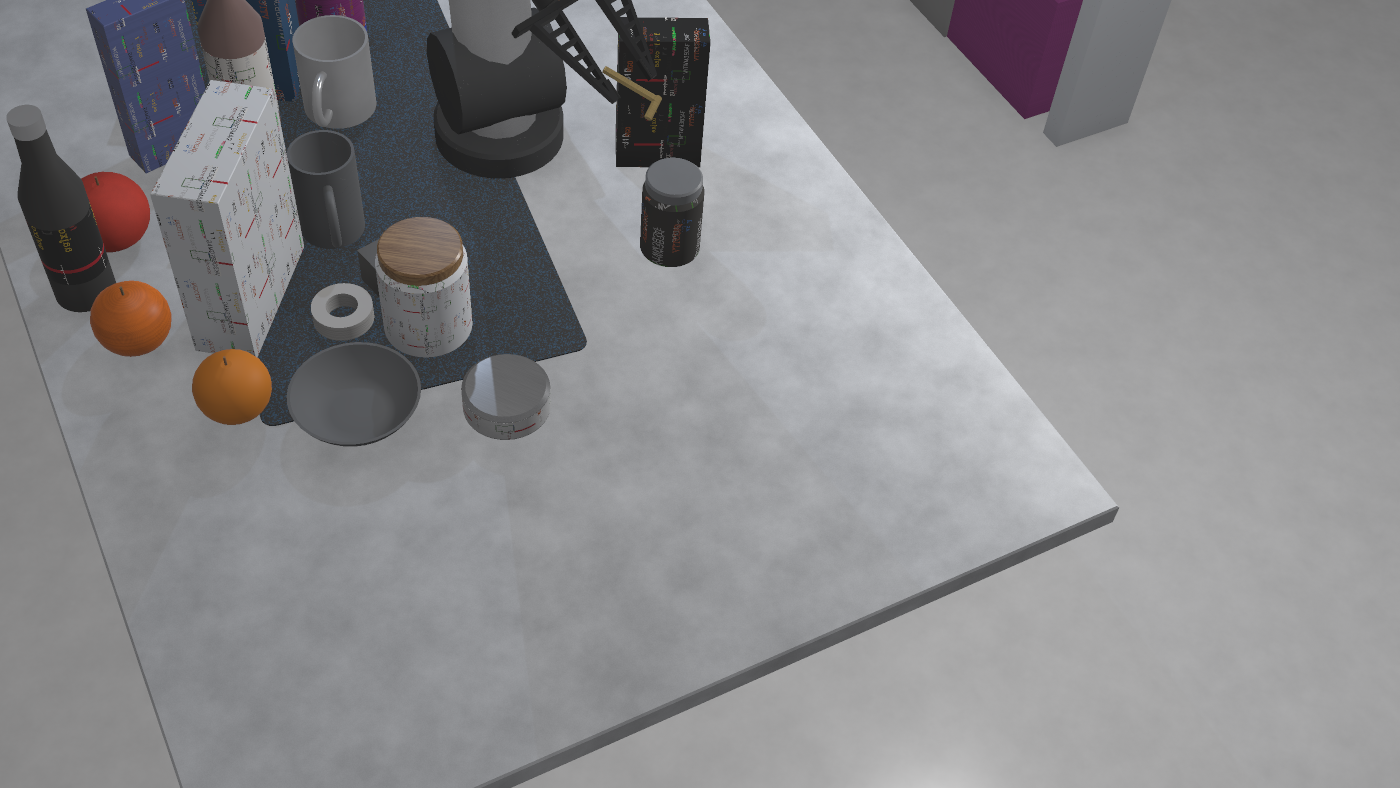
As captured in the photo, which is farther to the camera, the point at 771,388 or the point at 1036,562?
the point at 1036,562

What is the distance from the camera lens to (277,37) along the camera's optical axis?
5.615ft

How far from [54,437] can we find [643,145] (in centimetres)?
136.0

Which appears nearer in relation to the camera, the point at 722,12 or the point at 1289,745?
the point at 1289,745

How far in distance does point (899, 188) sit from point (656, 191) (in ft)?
5.18

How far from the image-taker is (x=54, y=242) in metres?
1.49

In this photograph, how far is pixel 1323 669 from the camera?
8.026 ft

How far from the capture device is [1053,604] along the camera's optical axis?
2.49 metres

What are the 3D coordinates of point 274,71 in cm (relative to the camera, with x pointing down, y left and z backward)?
(-36.0, 47.6, -174.8)

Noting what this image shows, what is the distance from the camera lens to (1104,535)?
101.68 inches

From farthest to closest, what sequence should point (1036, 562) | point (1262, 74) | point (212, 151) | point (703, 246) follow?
point (1262, 74)
point (1036, 562)
point (703, 246)
point (212, 151)

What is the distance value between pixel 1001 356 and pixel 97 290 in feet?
5.58

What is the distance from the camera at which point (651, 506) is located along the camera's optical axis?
1.46m

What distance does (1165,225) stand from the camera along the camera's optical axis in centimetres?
305.9

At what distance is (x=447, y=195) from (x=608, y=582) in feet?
1.72

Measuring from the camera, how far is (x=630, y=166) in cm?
174.9

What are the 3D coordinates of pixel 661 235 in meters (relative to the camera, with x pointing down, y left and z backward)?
(-0.164, 0.040, -1.615)

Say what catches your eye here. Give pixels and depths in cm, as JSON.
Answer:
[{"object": "box", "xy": [148, 72], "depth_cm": 161.3}]
